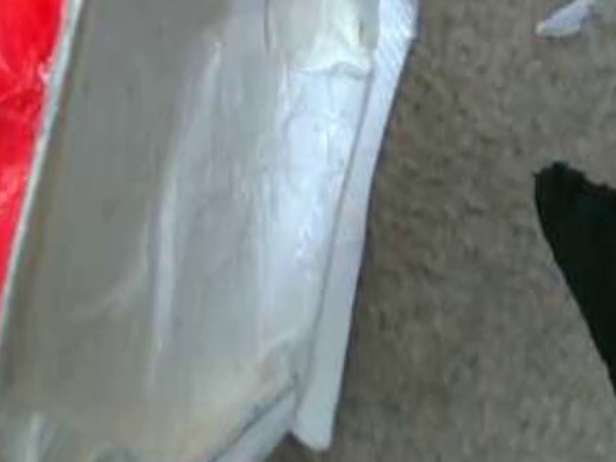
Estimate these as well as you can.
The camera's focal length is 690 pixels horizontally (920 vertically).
(1) Is it the spot at [160, 121] or the spot at [299, 458] that's closer to the camera?
Solution: The spot at [160, 121]
(2) For this image, determine the depth of the spot at [609, 459].
Solution: 6.4 in
(3) Depth of the spot at [531, 330] from the viewer?
Solution: 6.3 in
(4) Distance of the spot at [160, 121] relative to the spot at [299, 458]?
Solution: 2.8 in
